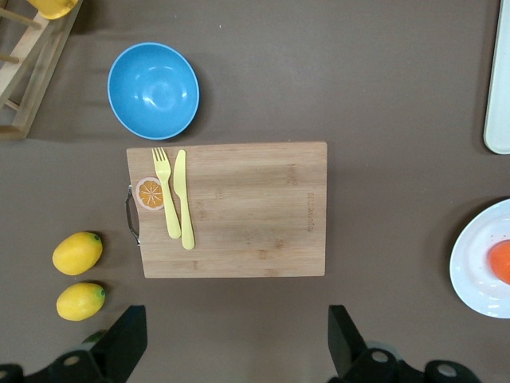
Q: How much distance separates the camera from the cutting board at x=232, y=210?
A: 53 centimeters
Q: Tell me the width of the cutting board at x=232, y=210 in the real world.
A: 33 centimeters
